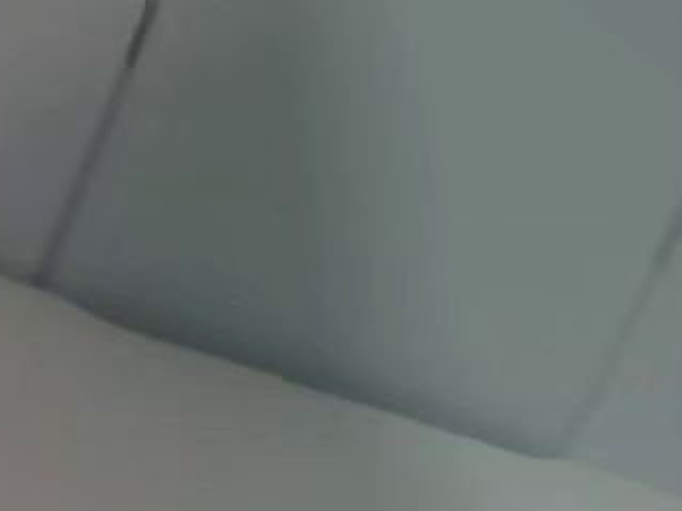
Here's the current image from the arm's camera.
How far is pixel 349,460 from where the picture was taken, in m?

Approximately 0.777 m.

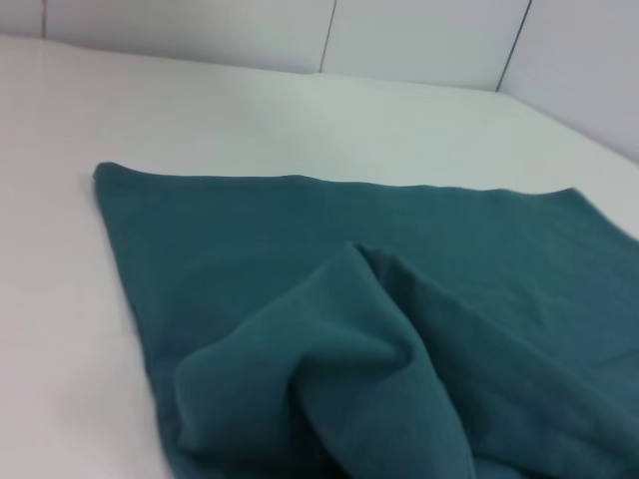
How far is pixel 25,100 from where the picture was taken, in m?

Approximately 0.594 m.

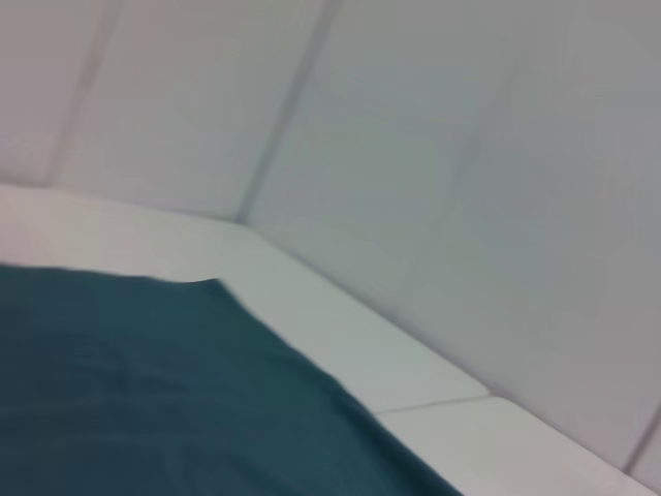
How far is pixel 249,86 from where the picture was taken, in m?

Approximately 1.085 m.

